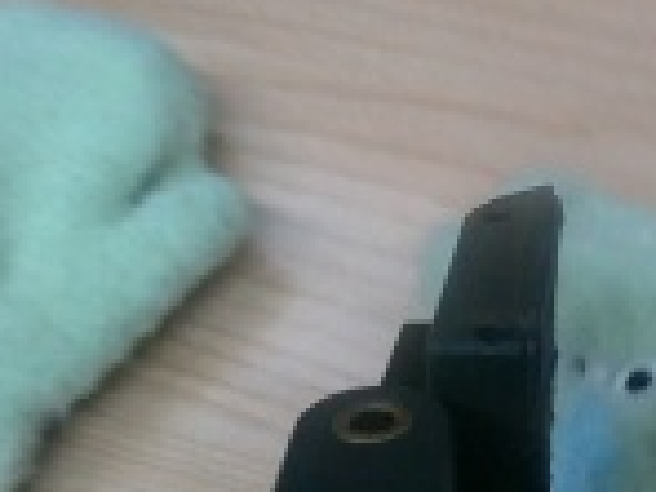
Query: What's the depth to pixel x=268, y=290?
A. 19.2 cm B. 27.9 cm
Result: A
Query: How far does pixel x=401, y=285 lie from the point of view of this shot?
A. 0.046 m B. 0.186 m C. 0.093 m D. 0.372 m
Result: B
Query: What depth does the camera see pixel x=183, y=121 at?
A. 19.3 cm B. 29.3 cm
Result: A
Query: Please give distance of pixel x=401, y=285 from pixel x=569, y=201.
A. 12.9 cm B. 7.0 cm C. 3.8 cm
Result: C
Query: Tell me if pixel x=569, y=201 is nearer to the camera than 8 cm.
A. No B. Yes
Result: A
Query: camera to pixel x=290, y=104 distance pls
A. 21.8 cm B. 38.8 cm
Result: A
